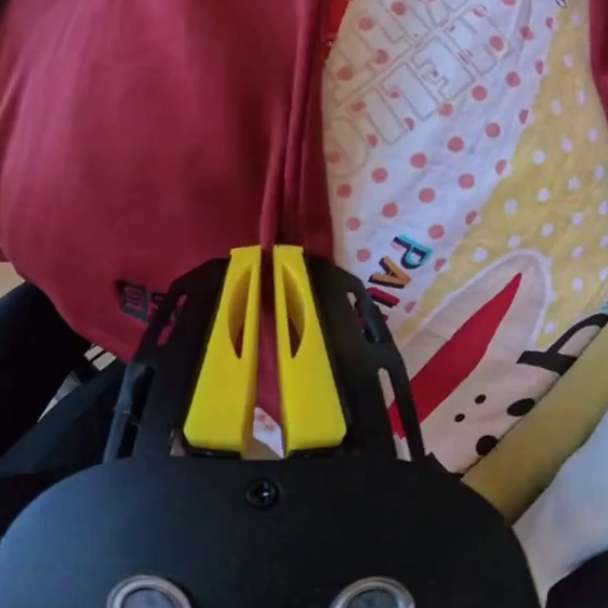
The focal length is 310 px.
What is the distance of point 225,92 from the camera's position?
0.416ft

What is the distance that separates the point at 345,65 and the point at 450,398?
8.05 inches

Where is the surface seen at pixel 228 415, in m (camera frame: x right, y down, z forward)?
(-0.016, 0.026, 0.067)

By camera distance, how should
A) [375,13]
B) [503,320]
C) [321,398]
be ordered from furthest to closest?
[503,320] > [375,13] > [321,398]

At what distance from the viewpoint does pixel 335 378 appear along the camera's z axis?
0.077 meters

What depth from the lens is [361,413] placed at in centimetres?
7.1

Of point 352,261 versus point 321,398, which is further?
point 352,261

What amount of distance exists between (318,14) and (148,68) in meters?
0.101

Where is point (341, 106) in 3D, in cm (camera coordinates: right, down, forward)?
(2.2, -9.8, 13.4)

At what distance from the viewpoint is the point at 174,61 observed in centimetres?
12.1

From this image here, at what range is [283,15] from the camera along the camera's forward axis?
0.109 m

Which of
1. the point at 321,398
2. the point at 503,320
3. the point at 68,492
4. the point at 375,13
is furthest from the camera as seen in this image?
the point at 503,320

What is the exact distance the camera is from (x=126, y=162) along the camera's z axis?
0.152 m

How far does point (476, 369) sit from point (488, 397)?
0.025m

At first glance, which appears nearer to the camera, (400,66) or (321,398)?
(321,398)

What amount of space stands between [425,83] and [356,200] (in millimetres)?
71

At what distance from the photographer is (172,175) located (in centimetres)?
15.2

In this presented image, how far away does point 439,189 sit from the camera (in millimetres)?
141

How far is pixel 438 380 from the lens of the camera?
0.185m

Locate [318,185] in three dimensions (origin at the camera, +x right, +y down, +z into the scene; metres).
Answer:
(0.009, -0.061, 0.151)

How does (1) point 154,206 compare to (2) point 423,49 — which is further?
(1) point 154,206

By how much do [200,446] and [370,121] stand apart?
0.501 feet

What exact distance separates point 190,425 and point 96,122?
193 mm
